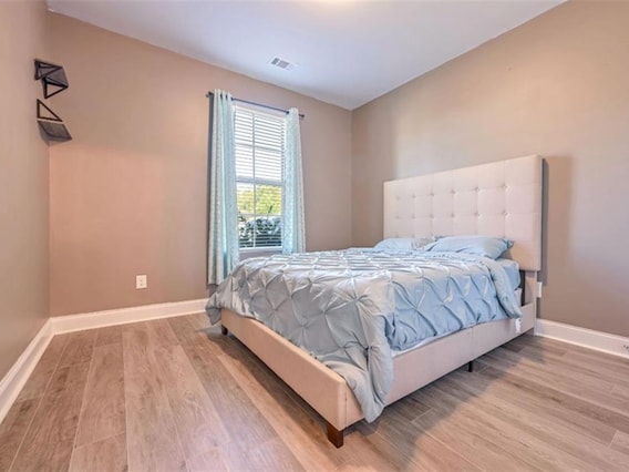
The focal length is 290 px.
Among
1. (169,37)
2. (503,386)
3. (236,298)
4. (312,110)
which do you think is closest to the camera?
(503,386)

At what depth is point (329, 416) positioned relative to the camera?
1169 millimetres

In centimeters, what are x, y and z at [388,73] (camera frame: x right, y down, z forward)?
(87, -190, 334)

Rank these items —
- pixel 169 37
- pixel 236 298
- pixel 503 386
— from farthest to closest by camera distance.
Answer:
1. pixel 169 37
2. pixel 236 298
3. pixel 503 386

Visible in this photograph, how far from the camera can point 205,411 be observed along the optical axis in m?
1.41

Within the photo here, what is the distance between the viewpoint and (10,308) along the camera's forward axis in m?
1.57

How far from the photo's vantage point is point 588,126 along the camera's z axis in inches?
84.9

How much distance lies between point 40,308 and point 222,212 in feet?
5.34

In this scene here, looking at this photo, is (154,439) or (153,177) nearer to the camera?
(154,439)

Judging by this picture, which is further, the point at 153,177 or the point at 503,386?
the point at 153,177

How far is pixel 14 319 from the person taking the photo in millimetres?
1633

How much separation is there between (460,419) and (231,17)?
10.7 ft

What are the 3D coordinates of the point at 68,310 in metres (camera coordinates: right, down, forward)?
(-2.14, 0.65, 2.53)

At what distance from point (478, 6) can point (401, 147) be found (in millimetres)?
1529

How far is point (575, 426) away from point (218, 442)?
1.58 meters

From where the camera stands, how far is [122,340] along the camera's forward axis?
2307mm

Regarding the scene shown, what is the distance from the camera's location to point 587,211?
216 cm

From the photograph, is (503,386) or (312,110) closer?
(503,386)

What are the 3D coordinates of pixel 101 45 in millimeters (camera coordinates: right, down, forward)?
(-1945, -1737, 2653)

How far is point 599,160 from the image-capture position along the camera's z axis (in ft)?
6.91

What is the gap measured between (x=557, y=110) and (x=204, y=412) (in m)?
3.28

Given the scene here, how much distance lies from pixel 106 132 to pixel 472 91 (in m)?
3.56

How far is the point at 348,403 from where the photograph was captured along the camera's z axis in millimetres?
1143
